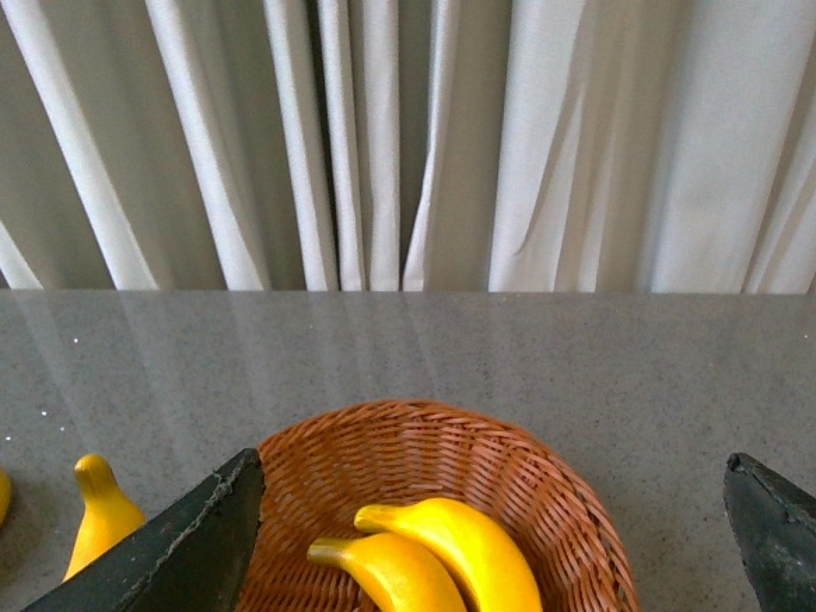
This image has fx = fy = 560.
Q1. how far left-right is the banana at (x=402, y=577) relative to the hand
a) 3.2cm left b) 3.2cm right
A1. a) 3.2cm left

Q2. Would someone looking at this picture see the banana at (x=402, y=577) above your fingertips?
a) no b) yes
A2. a) no

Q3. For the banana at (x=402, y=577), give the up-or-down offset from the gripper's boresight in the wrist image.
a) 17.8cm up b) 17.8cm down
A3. b) 17.8cm down

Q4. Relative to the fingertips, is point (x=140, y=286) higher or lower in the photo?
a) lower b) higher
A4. b) higher

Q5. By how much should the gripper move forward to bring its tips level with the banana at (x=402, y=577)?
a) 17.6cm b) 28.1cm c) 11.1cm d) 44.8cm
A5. c) 11.1cm

